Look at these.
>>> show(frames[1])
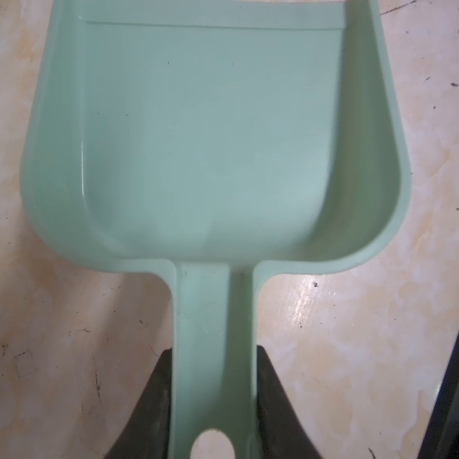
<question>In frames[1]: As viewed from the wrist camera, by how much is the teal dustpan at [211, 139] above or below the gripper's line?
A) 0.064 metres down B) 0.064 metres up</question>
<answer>B</answer>
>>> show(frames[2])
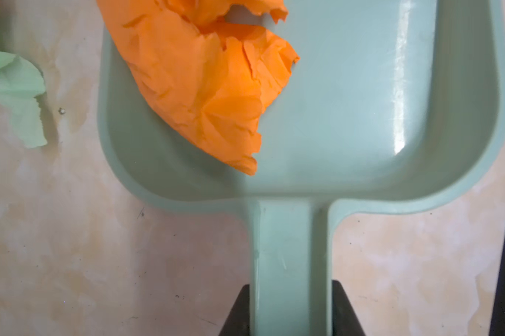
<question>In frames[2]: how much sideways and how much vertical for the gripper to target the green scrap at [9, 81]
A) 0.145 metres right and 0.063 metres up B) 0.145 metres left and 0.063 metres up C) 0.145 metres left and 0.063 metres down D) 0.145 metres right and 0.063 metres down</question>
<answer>B</answer>
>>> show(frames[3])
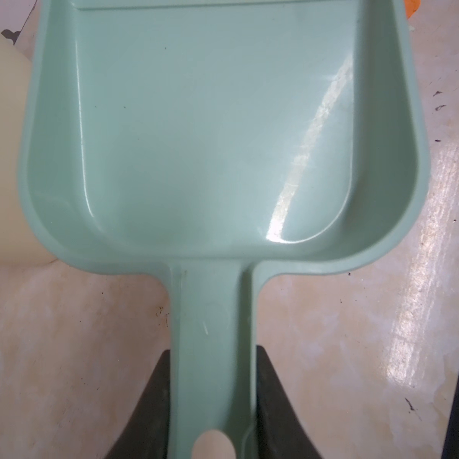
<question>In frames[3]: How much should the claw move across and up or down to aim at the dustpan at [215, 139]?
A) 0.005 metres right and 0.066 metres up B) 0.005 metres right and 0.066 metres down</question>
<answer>A</answer>
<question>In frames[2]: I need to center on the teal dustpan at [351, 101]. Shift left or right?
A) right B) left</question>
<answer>A</answer>
